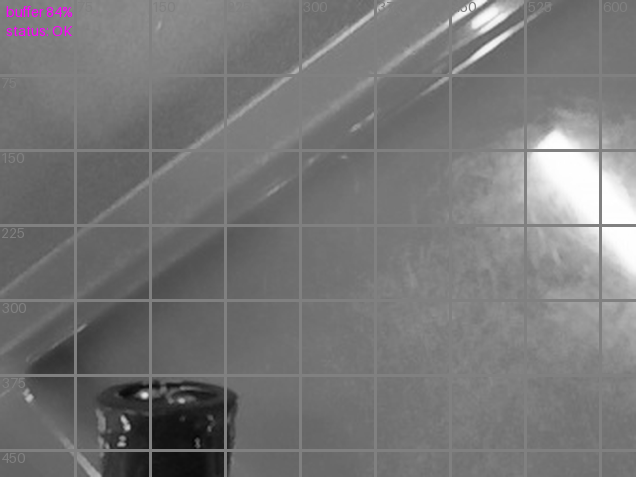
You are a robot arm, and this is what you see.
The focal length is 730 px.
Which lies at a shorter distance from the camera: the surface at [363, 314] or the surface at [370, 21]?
The surface at [370, 21] is closer to the camera.
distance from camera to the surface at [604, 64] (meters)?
Roughly 0.193m from the viewpoint.
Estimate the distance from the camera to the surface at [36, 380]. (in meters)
Somewhere near 0.212m.
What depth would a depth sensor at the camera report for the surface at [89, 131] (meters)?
0.196m from the camera.
